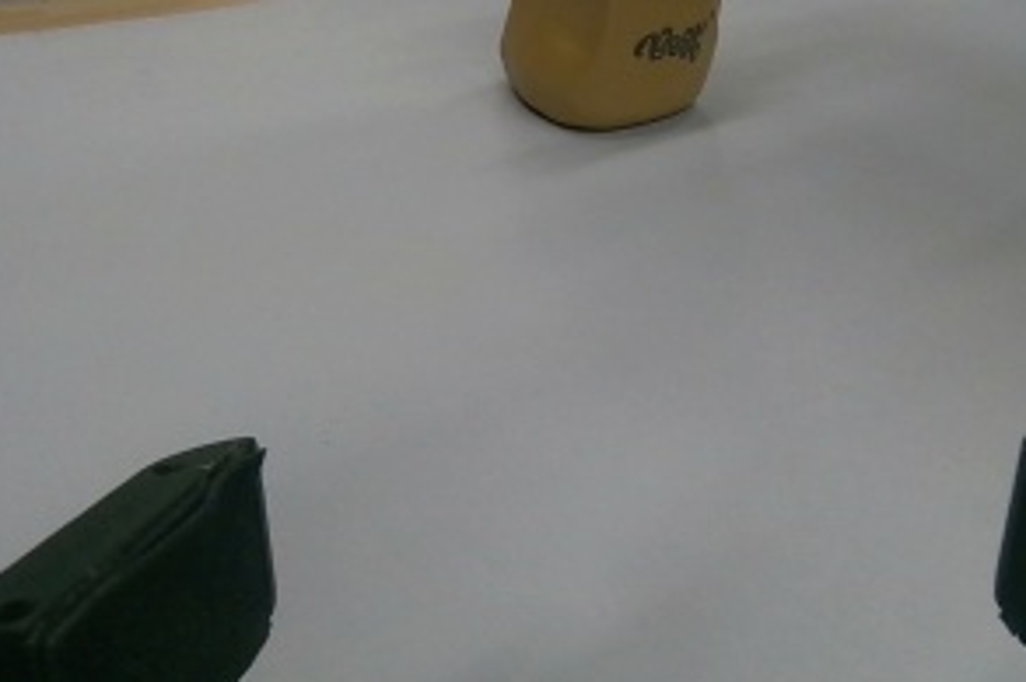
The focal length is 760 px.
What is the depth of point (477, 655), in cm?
14.3
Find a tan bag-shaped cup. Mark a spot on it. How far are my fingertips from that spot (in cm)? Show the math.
Where the fingertips would meet: pixel (618, 470), depth ≈ 11.4 cm
Tan bag-shaped cup: pixel (607, 61), depth ≈ 27.2 cm
Forward = object depth - fingertip depth = 27.2 - 11.4 = 15.8 cm
Right of the fingertips ≈ 1.0 cm
Down from the fingertips ≈ -13.7 cm
Straight-line distance = √(forward² + right² + down²) = √(15.8² + 1.0² + (-13.7)²) = 20.9 cm
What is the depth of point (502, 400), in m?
0.190
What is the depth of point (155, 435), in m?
0.172
